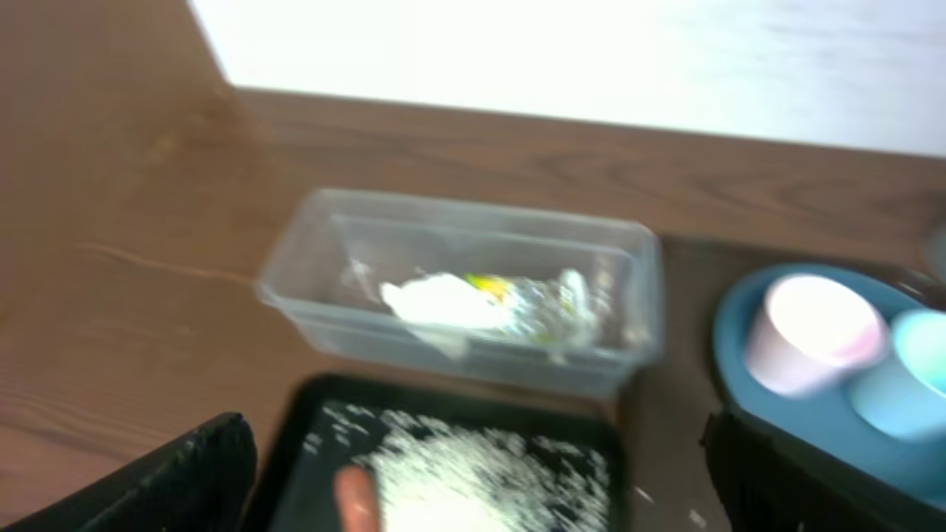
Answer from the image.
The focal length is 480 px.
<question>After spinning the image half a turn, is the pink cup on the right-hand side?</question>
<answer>No.</answer>
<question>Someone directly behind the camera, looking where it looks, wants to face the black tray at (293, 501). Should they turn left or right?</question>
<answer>Left.</answer>
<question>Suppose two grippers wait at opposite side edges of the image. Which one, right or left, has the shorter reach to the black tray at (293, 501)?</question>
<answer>Left.</answer>
